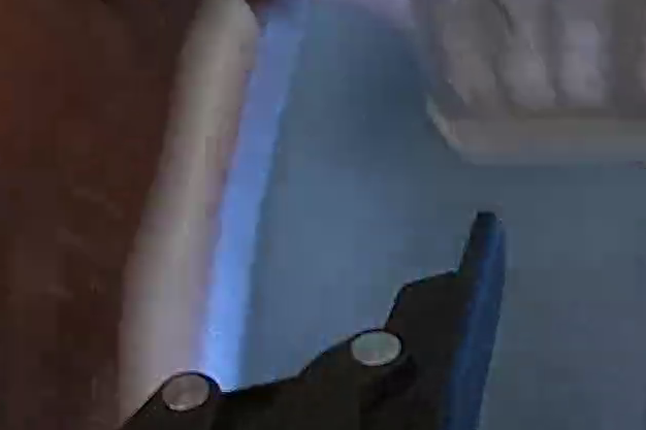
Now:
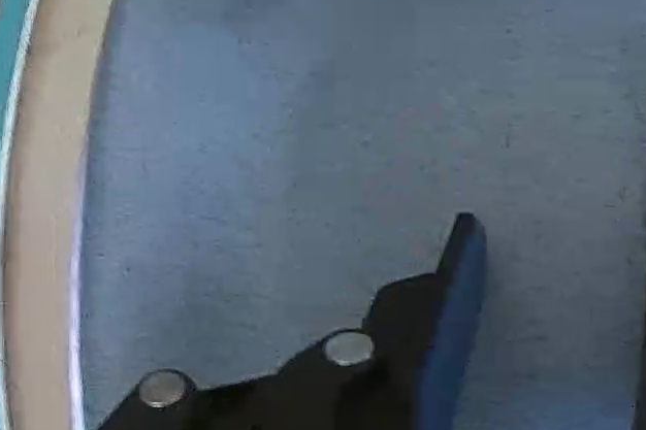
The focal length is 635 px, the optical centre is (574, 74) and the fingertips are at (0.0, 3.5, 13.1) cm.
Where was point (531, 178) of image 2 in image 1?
[576, 302]
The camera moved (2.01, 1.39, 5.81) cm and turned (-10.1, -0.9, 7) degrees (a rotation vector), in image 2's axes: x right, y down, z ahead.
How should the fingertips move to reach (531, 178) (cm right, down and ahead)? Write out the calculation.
Match in image 1: (576, 302)
Lens distortion: small
With the camera's turn undone = (576, 302) rotated by (10.1, 0.9, -7) degrees = (606, 180)
Shift in x = 606 - 531 = 75 px
Pixels from centre = 606 - 574 = 32 px
Depth = (focal length × move right - pixels from centre × move ahead) / shift = (635 × 2.01 - 32 × 5.81) / 75 = (1276.35 - 185.92) / 75 = 1090.43 / 75 = 14.5 cm
Right of the camera = (x - centre x) × depth / focal length = (531 - 574) × 14.5 / 635 = -1.0 cm
Down from the camera = (y - centre y) × depth / focal length = (178 - 74) × 14.5 / 635 = 2.4 cm
Offset = (right, down, depth) - fingertips = (-1.0, 2.4, 14.5) - (0.0, 3.5, 13.1) = (-1.0, -1.1, 1.4) cm
Between the fingers? no
